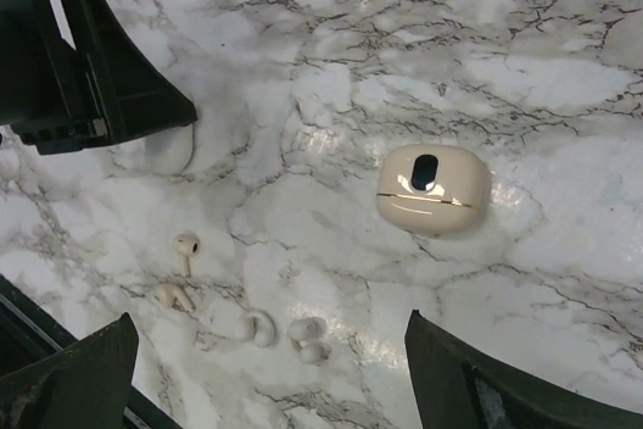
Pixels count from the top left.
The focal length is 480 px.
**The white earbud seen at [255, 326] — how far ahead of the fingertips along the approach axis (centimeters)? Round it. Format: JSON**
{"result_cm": 9}

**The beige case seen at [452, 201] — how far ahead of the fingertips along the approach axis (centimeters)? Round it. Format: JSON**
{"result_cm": 9}

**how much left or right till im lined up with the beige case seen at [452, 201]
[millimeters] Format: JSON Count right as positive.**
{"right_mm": 87}

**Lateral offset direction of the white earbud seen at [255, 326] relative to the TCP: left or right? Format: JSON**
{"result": "left"}

